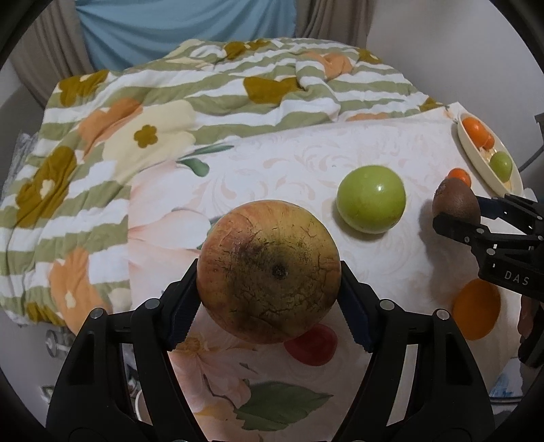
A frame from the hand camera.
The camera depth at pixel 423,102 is 57.8 cm.
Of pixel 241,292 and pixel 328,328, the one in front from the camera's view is pixel 241,292.
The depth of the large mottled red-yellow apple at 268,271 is 7.9 cm.
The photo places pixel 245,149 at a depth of 20.9 cm.
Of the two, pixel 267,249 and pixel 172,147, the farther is pixel 172,147.
